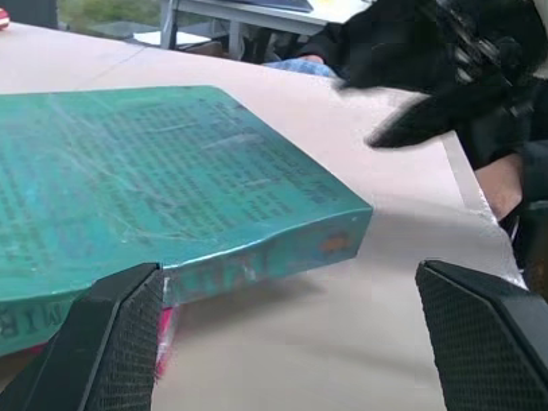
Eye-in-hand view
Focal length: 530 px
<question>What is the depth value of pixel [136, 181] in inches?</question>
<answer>9.6</answer>
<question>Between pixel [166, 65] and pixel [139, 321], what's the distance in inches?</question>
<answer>23.4</answer>
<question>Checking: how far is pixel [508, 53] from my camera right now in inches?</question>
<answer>10.6</answer>
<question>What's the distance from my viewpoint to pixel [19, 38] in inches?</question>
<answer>26.1</answer>
